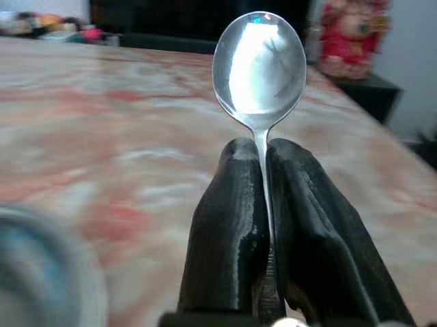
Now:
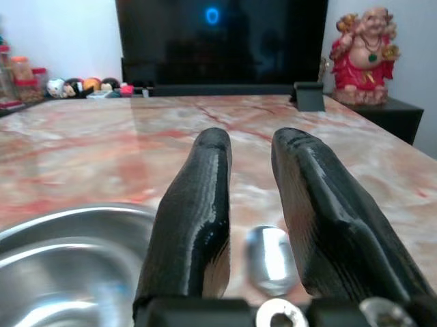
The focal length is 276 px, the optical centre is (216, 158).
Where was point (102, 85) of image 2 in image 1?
[65, 24]
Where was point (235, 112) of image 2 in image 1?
[205, 74]
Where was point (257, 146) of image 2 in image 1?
[221, 121]
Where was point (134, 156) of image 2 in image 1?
[71, 121]
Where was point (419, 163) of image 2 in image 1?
[397, 158]
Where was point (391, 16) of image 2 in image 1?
out of view
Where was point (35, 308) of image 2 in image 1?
out of view
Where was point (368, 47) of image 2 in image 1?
[362, 15]
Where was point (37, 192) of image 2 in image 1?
out of view
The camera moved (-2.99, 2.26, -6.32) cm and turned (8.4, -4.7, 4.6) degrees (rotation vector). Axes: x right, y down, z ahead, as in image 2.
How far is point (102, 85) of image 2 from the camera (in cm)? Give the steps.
Same point in image 1: (65, 24)
Lens distortion: small
Corrected for the turn = (65, 24) rotated by (-8.4, 4.7, -4.6) degrees = (93, 85)
Disparity in x = 93 - 102 = -9 px, too small to triangulate
Estimated depth ≈ 160.2 cm
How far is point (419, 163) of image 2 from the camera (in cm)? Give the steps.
Same point in image 1: (397, 158)
Lens distortion: small
Corrected for the turn = (397, 158) rotated by (-8.4, 4.7, -4.6) degrees = (434, 183)
Disparity in y = 183 - 163 = 20 px
Pixels from centre = 183 - 158 = 25 px
Depth = (focal length · move down - pixels from centre · move ahead) / disparity = (276 · 2.26 - 25 · (-6.32)) / 20 = (623.76 - (-158)) / 20 = 781.76 / 20 = 39.1 cm
